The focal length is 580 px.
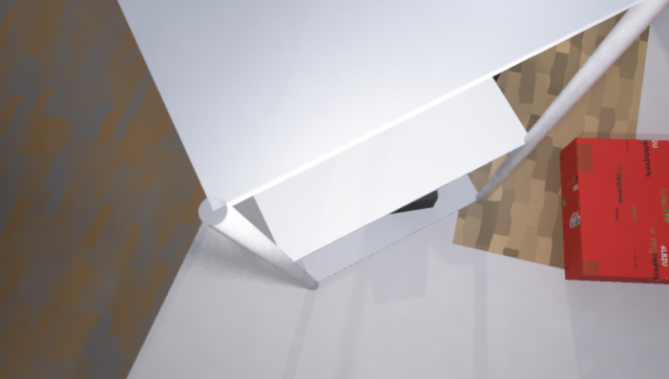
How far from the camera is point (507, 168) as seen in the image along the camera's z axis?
1.902 ft

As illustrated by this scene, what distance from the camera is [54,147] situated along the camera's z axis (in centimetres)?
155.0

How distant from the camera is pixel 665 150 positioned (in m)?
0.681

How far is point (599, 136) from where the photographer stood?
0.754m

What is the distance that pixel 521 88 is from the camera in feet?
2.544

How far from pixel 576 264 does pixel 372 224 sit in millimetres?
248

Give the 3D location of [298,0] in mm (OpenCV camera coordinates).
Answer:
(-18, -93, 285)

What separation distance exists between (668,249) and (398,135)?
37.2 centimetres

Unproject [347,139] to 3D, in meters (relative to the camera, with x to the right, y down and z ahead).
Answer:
(0.006, -0.023, 0.267)

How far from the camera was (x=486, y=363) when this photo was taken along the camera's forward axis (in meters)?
0.699

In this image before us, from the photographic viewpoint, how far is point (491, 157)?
0.506 m

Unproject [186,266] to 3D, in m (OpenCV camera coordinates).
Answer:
(-0.189, 0.099, 0.747)

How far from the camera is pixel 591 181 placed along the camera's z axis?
0.677 meters

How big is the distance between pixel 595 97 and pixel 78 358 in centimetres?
128.4

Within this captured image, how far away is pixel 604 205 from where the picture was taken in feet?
2.198

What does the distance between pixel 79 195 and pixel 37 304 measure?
0.286 metres
